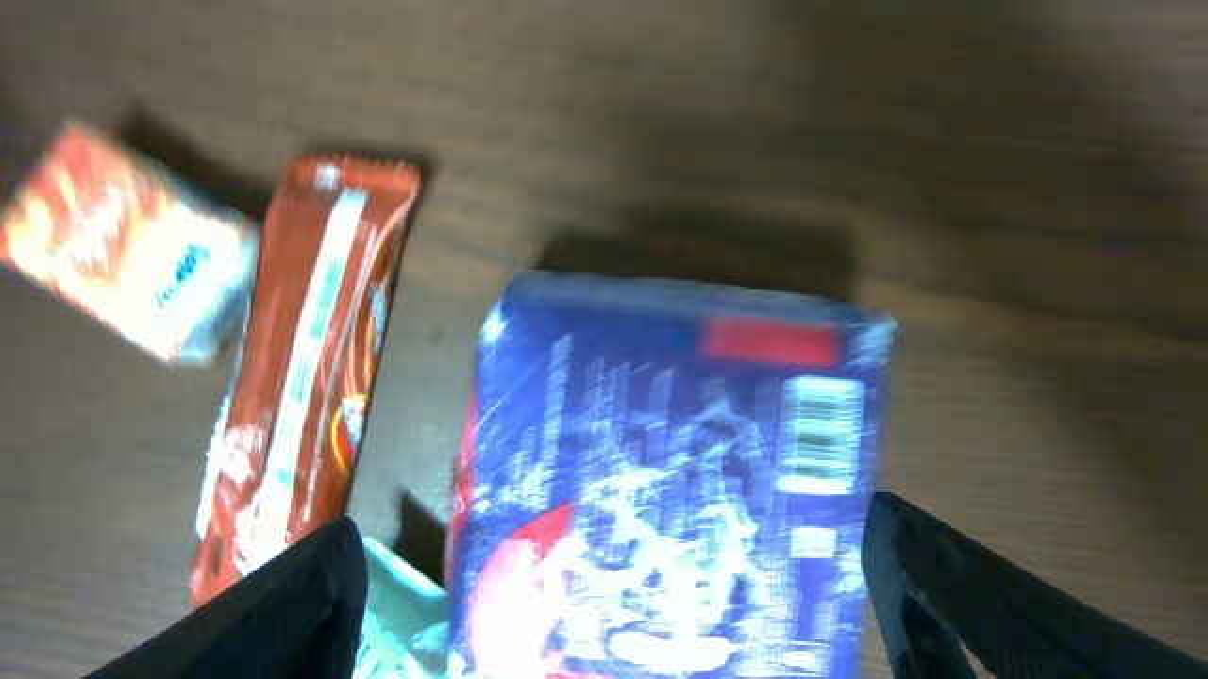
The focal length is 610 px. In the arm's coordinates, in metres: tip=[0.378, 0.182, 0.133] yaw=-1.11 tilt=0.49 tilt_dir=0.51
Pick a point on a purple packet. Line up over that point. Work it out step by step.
Purple packet: at (665, 474)
Going straight down, the gripper lands at: (605, 480)
Error right in the picture ≈ 0.017 m
Error up in the picture ≈ 0.002 m
Picture right, in the arm's axes = (cos(yaw), sin(yaw)) = (cos(-1.11), sin(-1.11)) = (0.445, -0.896)
Picture up, in the arm's axes = (-sin(yaw), cos(yaw)) = (0.896, 0.445)
Move = error right * picture right + error up * picture up = 0.017 * (0.445, -0.896) + 0.002 * (0.896, 0.445) = (0.009, -0.014) m
Goal = tip + move = (0.378, 0.182) + (0.009, -0.014) = (0.387, 0.168) m
Distance to move = sqrt(0.009^2 + (-0.014)^2) = 0.017 m
Lined up already (within 0.02 m)? 0.017 < 0.02, so yes
